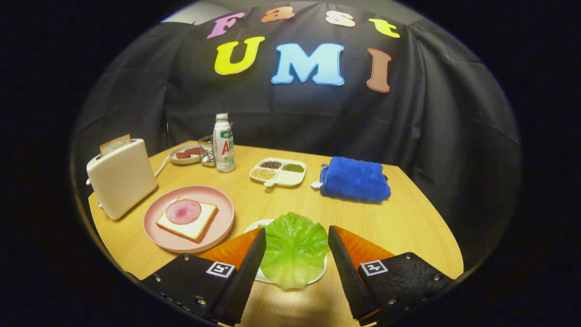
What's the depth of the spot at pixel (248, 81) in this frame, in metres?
about 0.589 metres
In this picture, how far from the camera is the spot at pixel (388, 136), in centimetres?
about 60.5 centimetres
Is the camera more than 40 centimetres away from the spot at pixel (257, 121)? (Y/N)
Y
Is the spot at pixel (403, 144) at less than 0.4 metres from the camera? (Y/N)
N
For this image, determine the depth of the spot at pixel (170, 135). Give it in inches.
about 30.3 inches
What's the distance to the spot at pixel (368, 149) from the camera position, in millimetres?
about 648 millimetres
